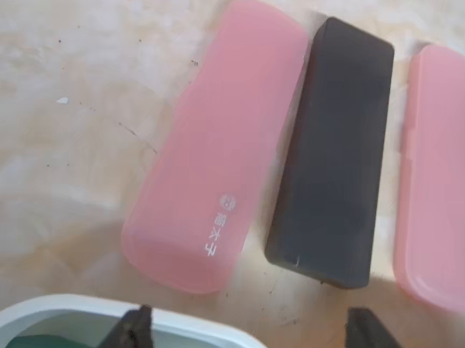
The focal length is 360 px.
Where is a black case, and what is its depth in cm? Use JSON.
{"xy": [321, 229], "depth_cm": 24.0}
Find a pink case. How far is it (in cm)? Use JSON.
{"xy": [185, 229], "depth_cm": 22.5}
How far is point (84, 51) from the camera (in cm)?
26.7
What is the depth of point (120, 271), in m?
0.226
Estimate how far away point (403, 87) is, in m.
0.331
